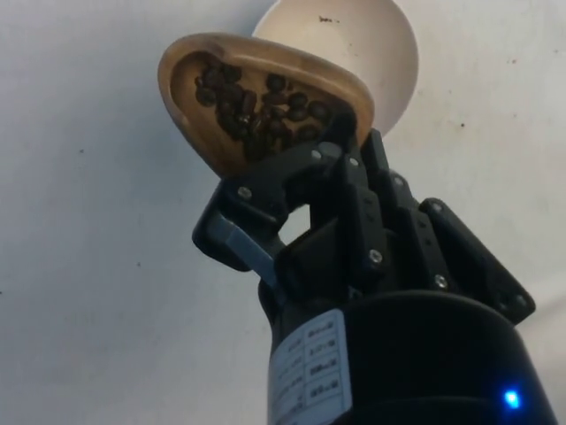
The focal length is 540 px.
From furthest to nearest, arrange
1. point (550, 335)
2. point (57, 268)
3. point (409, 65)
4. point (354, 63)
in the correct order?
1. point (550, 335)
2. point (57, 268)
3. point (354, 63)
4. point (409, 65)

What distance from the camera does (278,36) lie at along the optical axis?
1.260ft

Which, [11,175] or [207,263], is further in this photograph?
[207,263]

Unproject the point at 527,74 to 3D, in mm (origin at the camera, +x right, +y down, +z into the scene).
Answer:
(192, -117, 429)

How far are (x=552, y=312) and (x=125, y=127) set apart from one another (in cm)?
44.8

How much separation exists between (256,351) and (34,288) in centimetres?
20.9

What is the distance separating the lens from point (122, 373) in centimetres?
51.4

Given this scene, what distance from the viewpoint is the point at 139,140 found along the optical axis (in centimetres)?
41.2

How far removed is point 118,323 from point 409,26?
34.5 centimetres

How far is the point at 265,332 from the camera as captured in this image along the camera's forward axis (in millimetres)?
516

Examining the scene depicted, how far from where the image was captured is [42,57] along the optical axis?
0.375m

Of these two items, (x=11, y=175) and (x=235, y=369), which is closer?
(x=11, y=175)

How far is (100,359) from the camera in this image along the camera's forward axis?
19.81 inches

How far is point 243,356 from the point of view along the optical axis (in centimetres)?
52.5

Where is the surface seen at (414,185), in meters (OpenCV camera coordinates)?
(0.111, -0.032, 0.462)

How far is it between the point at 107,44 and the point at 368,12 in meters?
0.182

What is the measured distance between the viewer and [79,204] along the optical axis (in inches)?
16.89

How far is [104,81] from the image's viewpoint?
38.8 centimetres

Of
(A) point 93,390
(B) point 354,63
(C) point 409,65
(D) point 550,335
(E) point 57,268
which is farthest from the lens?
(D) point 550,335

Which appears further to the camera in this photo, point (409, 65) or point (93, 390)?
point (93, 390)

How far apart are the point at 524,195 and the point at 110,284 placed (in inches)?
14.64

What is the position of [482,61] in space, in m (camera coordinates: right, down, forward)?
(0.153, -0.124, 0.420)

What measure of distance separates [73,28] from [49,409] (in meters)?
0.357
